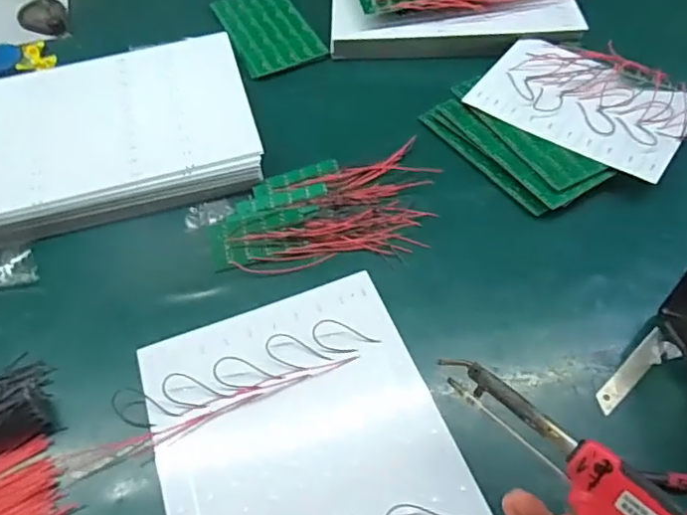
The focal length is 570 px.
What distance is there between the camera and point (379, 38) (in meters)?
0.742

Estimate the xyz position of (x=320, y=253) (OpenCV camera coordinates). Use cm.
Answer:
(-2.3, -0.5, 57.8)

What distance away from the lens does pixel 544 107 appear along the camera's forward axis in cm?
65.7

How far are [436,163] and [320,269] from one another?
19.2cm

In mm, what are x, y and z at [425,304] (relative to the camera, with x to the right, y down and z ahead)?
(79, 45, 546)

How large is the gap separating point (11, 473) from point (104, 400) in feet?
0.286

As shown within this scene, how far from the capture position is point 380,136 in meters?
0.778

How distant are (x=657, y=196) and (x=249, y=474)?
0.482 m

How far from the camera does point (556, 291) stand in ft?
1.752

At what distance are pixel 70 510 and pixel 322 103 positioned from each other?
1.813 feet

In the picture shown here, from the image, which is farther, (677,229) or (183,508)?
(677,229)

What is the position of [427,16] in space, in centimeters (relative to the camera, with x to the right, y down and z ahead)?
(11.2, -32.3, 75.2)

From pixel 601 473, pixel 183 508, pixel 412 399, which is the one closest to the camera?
pixel 601 473

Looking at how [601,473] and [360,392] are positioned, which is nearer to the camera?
[601,473]

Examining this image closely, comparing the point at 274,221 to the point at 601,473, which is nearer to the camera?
the point at 601,473

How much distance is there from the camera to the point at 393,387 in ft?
1.621

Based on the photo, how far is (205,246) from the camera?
1.891 feet

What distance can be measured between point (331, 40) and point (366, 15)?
55 millimetres

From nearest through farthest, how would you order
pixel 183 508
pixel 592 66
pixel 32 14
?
pixel 183 508 < pixel 592 66 < pixel 32 14

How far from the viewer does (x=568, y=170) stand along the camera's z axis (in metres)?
0.601

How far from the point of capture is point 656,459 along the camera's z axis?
45.8cm

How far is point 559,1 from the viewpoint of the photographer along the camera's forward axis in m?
0.751

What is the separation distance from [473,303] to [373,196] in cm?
16.2
